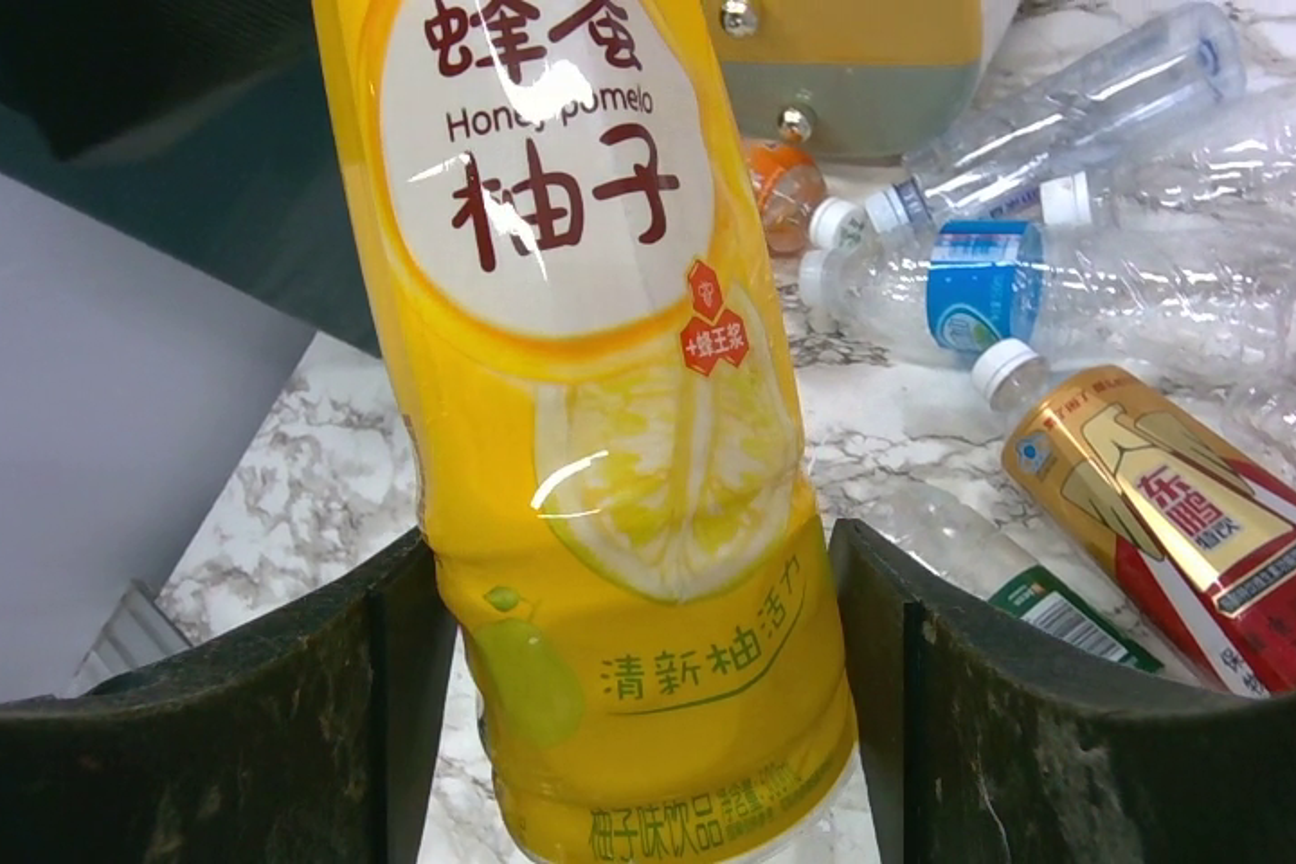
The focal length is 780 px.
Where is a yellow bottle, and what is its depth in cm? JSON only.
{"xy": [558, 234], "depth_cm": 9.5}
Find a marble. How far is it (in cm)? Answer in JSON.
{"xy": [315, 504], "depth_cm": 63.0}
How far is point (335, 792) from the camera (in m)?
0.088
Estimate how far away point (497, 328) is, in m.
0.096
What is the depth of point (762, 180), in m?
0.443
